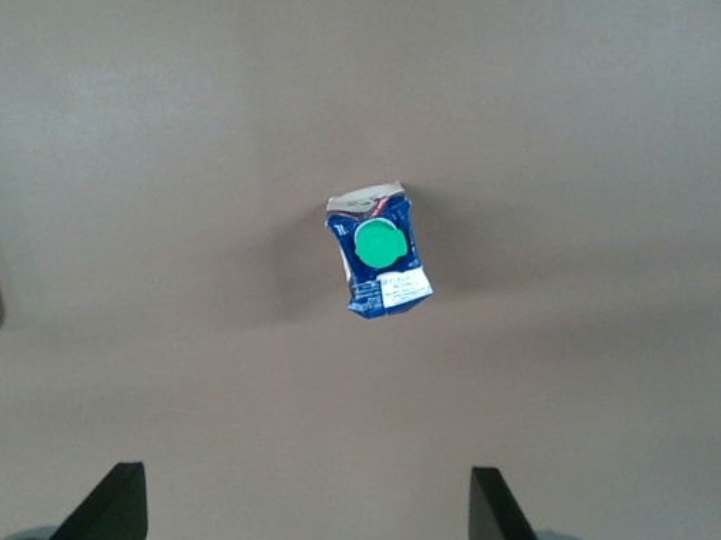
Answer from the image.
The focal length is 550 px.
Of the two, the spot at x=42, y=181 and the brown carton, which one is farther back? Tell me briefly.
I can't find the brown carton in this picture.
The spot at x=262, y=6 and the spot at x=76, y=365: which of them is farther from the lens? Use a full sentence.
Depth comparison of the spot at x=262, y=6 and the spot at x=76, y=365: the farther is the spot at x=76, y=365.
